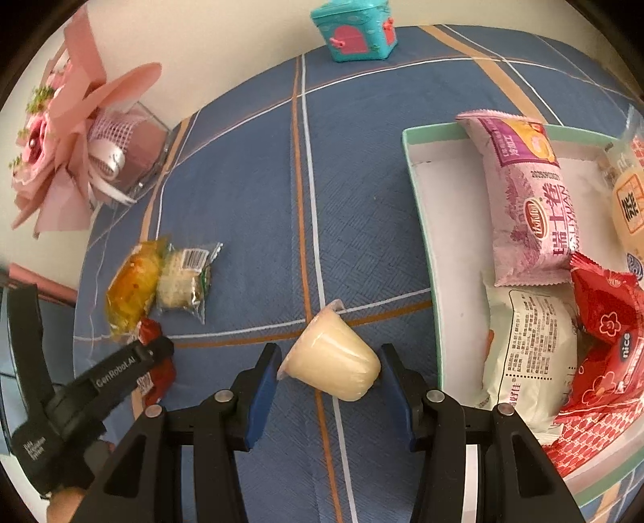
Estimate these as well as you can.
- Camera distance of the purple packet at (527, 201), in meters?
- 0.080 meters
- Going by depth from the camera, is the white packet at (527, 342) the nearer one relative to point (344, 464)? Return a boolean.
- true
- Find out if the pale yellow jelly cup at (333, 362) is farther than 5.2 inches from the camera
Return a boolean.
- false
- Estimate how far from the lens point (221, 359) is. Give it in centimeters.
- 16.1 centimeters
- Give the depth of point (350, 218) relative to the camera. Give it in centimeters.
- 15.2 centimeters
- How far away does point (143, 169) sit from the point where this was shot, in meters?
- 0.288 meters
